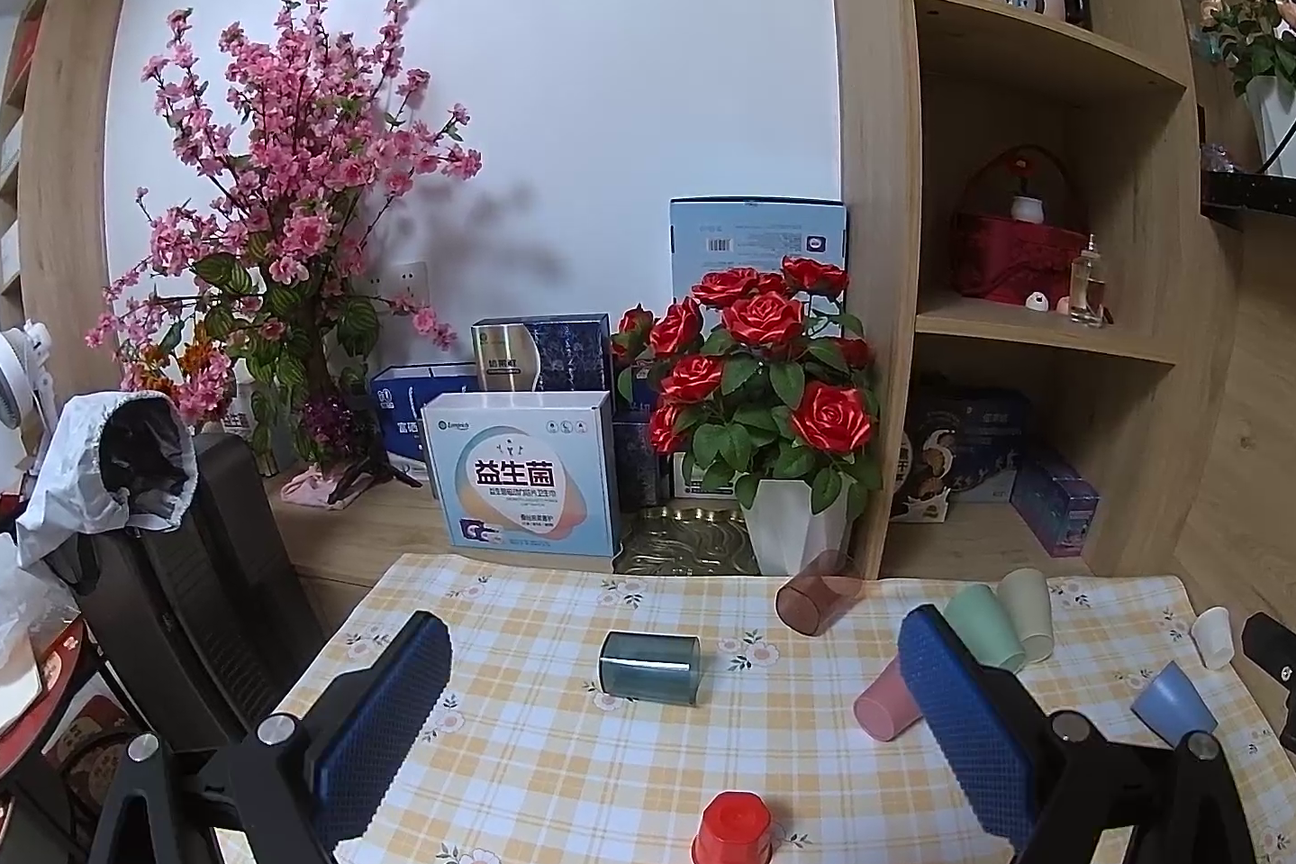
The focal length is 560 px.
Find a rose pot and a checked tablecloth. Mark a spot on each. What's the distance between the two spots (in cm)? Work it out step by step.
Rose pot: pixel (797, 526), depth ≈ 65.5 cm
Checked tablecloth: pixel (585, 756), depth ≈ 46.2 cm
Offset across the image ≈ 30.4 cm
Depth offset = 65.5 − 46.2 = 19.3 cm
Distance = √(offset across the image² + depth offset²) = √(30.4² + 19.3²) = 36.0 cm
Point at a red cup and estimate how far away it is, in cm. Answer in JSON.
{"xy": [731, 837], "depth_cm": 32.3}
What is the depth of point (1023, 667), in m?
0.518
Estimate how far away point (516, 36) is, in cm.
75.8
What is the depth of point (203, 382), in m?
0.588
